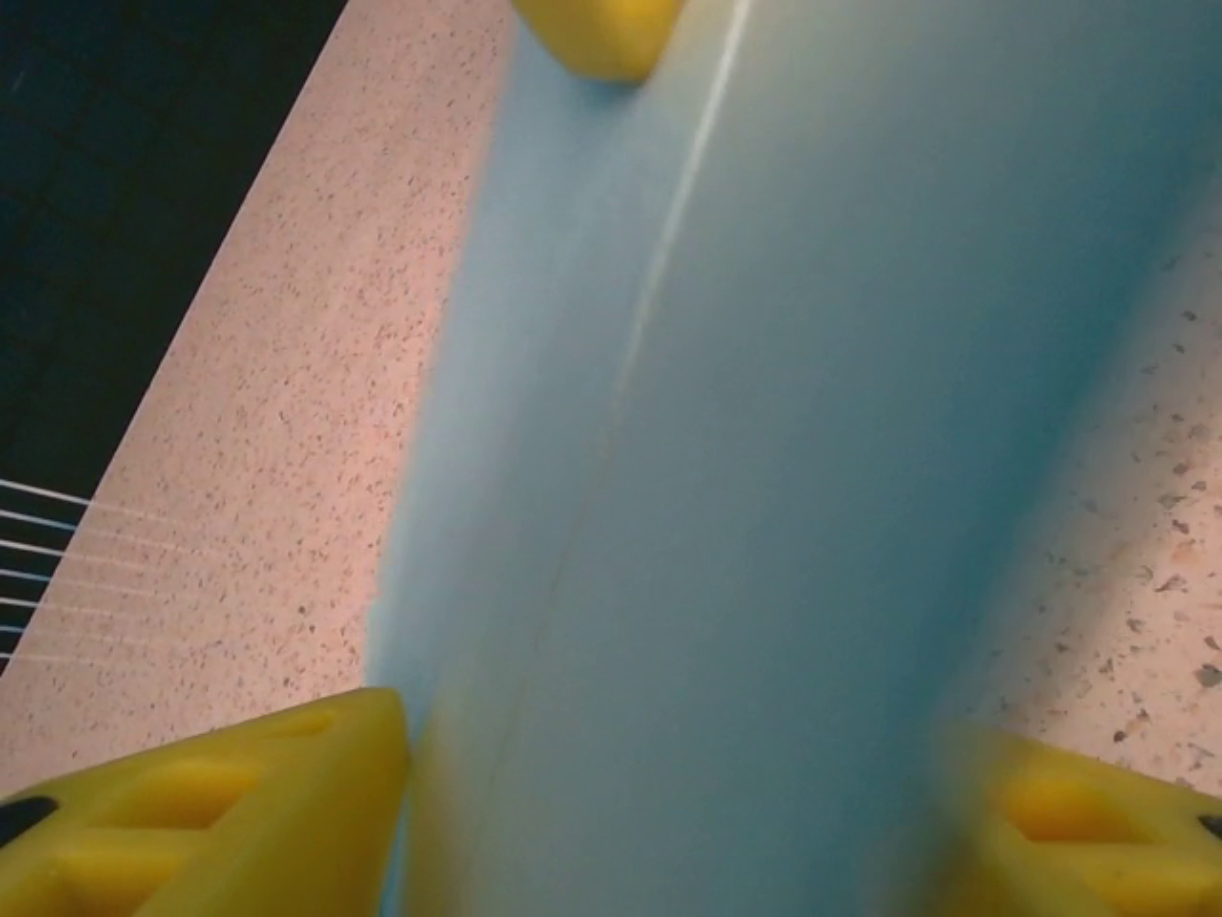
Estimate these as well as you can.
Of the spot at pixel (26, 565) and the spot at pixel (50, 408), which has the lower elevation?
Of the spot at pixel (26, 565) and the spot at pixel (50, 408), the spot at pixel (26, 565) is lower.
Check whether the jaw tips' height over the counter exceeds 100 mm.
No.
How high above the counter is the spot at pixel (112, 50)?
Relative to the counter, the height of the spot at pixel (112, 50) is 89 mm.
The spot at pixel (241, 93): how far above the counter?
The spot at pixel (241, 93) is 28 mm above the counter.
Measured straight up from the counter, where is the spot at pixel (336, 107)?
Relative to the counter, the height of the spot at pixel (336, 107) is 0 mm.
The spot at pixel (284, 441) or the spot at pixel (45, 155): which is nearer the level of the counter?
The one that's lower is the spot at pixel (284, 441).
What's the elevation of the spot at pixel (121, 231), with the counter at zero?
Measured up from the counter, the spot at pixel (121, 231) is at 49 mm.
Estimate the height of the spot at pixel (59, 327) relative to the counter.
Measured up from the counter, the spot at pixel (59, 327) is at 55 mm.
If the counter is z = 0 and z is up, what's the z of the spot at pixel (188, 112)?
Measured up from the counter, the spot at pixel (188, 112) is at 47 mm.
